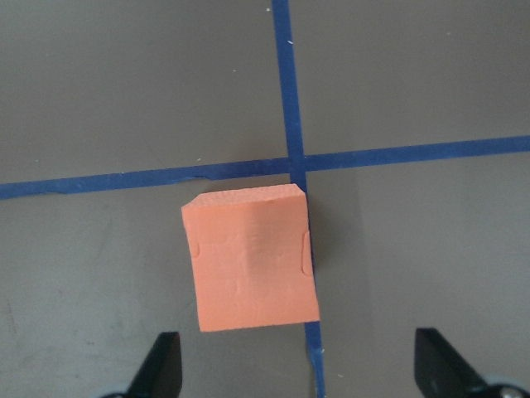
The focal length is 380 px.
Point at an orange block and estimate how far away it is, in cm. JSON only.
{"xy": [247, 234], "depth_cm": 17.9}
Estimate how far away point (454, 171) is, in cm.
23.5
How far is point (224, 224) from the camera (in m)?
0.18
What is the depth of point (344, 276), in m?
0.24
